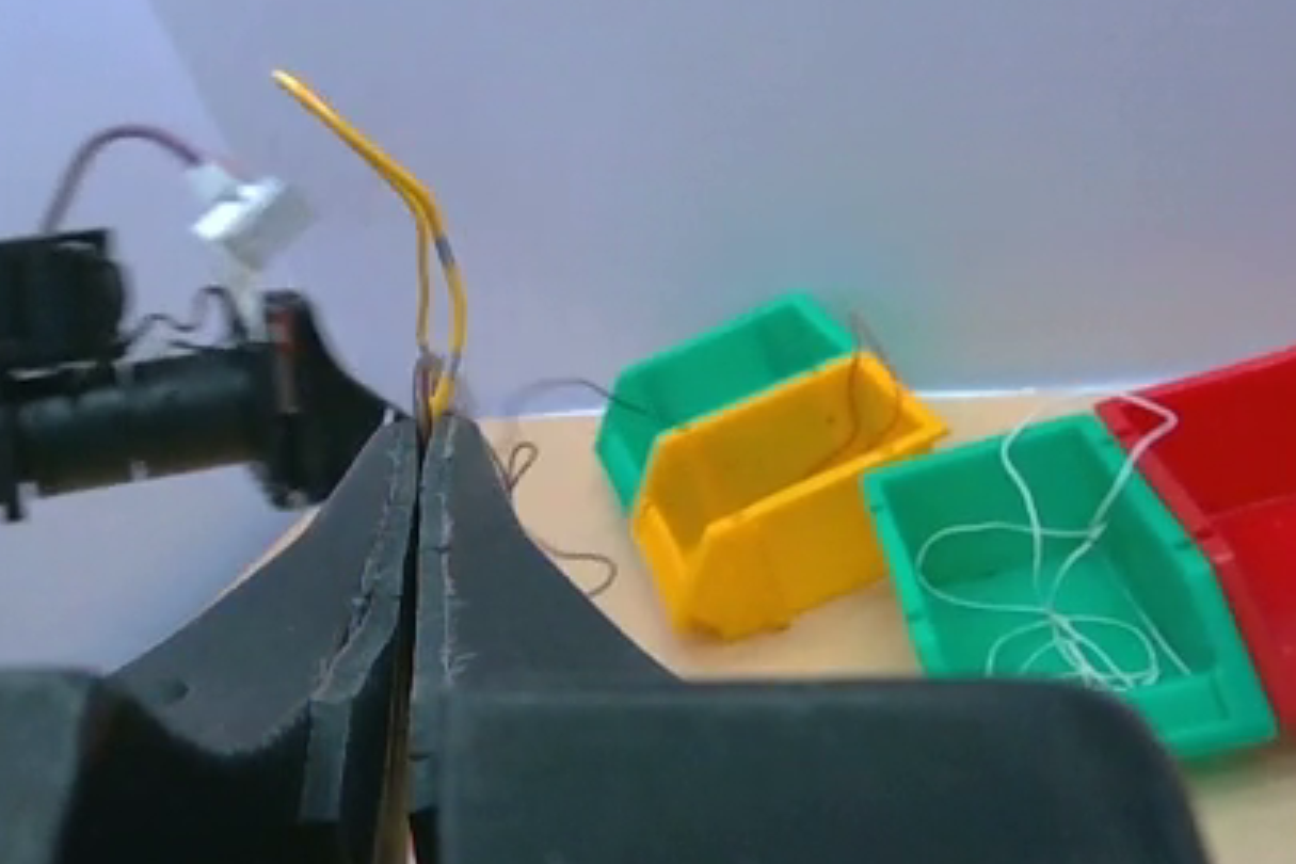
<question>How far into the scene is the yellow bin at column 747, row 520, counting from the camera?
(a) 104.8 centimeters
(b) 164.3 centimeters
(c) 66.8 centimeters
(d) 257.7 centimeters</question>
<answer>c</answer>
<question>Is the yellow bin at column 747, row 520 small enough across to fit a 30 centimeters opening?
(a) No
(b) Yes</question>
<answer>b</answer>
